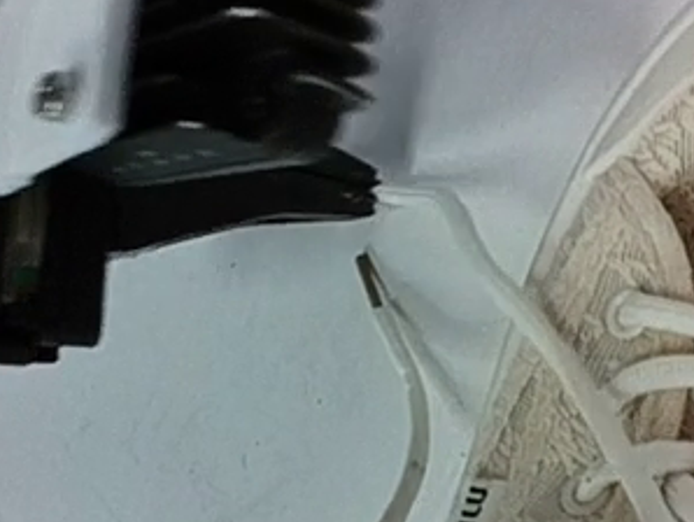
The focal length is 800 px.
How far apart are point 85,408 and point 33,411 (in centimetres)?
4.6

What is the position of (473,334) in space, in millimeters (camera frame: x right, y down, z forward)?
(33, 19, 206)

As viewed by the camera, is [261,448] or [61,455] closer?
[261,448]

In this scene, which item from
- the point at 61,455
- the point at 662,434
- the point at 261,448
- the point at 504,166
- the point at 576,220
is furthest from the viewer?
the point at 61,455

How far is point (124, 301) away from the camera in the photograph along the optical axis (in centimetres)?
30.9

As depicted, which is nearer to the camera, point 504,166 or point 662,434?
point 662,434

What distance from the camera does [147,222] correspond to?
0.171 metres

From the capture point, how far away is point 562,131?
0.647 ft

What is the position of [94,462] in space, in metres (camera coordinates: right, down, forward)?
(-0.104, 0.081, 0.311)

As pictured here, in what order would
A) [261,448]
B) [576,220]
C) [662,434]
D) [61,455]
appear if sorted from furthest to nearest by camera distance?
[61,455] > [261,448] > [576,220] > [662,434]

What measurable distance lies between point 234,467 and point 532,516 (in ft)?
0.498

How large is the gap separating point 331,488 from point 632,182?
5.37 inches

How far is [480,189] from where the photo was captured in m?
0.211

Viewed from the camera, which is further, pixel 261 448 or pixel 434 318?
pixel 261 448

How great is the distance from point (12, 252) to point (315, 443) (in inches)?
4.64

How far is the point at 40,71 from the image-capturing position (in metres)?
0.102

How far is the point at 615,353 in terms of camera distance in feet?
0.426

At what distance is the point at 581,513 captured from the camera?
0.119 m

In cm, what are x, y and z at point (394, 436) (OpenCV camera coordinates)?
(1.3, 4.9, 21.8)

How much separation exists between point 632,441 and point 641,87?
0.210ft

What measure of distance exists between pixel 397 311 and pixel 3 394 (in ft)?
0.791

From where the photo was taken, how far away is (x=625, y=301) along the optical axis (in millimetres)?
129

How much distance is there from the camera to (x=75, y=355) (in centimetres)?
32.8
